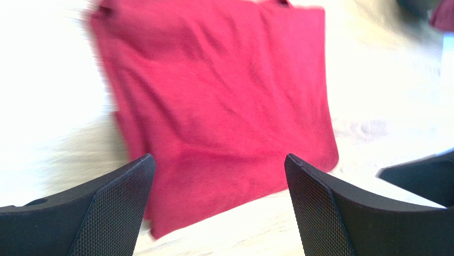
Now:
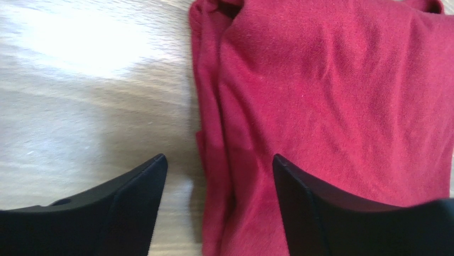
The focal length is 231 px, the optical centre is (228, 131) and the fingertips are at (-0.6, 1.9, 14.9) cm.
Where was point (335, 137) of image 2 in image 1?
[227, 101]
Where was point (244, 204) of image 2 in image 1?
[162, 162]
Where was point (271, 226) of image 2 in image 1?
[189, 178]
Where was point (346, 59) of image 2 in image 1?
[216, 41]
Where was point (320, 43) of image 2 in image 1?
[189, 31]
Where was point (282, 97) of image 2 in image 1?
[175, 76]
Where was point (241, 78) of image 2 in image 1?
[137, 64]
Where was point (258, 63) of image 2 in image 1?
[147, 51]
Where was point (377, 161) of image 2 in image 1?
[268, 117]
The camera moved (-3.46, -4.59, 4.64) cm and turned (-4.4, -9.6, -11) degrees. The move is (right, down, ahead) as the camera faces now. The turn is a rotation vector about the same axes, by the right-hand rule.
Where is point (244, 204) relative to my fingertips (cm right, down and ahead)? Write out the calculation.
In image 1: (162, 162)
Lens distortion: small
Corrected for the turn = (162, 162) rotated by (4.4, 9.6, 11) degrees = (200, 134)
Parallax in y = 134 − 204 = -70 px
Pixels from centre = 134 − 131 = 3 px
Depth = (focal length × move down − pixels from centre × move ahead) / parallax = (231 × (-4.59) − 3 × 4.64) / (-70) = (-1060.29 − 13.92) / (-70) = -1074.21 / (-70) = 15.3 cm
Right of the camera = (x − centre x) × depth / focal length = (244 − 228) × 15.3 / 231 = 1.1 cm
Down from the camera = (y − centre y) × depth / focal length = (204 − 131) × 15.3 / 231 = 4.8 cm
From the fingertips = (right, down, depth) − fingertips = (1.1, 4.8, 15.3) − (-0.6, 1.9, 14.9) = (1.7, 2.9, 0.4) cm
Would the fingertips close on that exact spot? no
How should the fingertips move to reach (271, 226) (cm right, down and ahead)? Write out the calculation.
In image 1: (189, 178)
Lens distortion: small
Corrected for the turn = (189, 178) rotated by (4.4, 9.6, 11) degrees = (222, 155)
Parallax in y = 155 − 226 = -71 px
Pixels from centre = 155 − 131 = 24 px
Depth = (focal length × move down − pixels from centre × move ahead) / parallax = (231 × (-4.59) − 24 × 4.64) / (-71) = (-1060.29 − 111.36) / (-71) = -1171.65 / (-71) = 16.5 cm
Right of the camera = (x − centre x) × depth / focal length = (271 − 228) × 16.5 / 231 = 3.1 cm
Down from the camera = (y − centre y) × depth / focal length = (226 − 131) × 16.5 / 231 = 6.8 cm
From the fingertips = (right, down, depth) − fingertips = (3.1, 6.8, 16.5) − (-0.6, 1.9, 14.9) = (3.7, 4.9, 1.6) cm
Would the fingertips close on that exact spot? no
